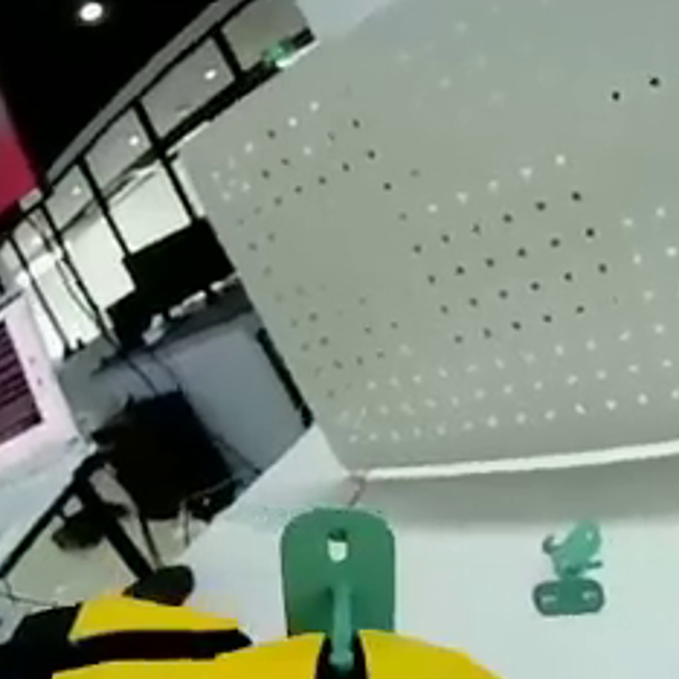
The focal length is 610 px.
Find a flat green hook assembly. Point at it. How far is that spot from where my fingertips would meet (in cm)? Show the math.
Where the fingertips would meet: at (392, 599), depth: about 12.8 cm
Flat green hook assembly: at (340, 575), depth: about 12.9 cm
Forward = object depth - fingertip depth = 12.9 - 12.8 = 0.1 cm
Right of the fingertips: about -1.1 cm
Down from the fingertips: about -0.5 cm
Distance = sqrt(forward^2 + right^2 + down^2) = sqrt(0.1^2 + (-1.1)^2 + (-0.5)^2) = 1.2 cm
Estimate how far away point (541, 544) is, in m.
0.40
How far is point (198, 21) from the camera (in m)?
3.82
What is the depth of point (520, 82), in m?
0.35
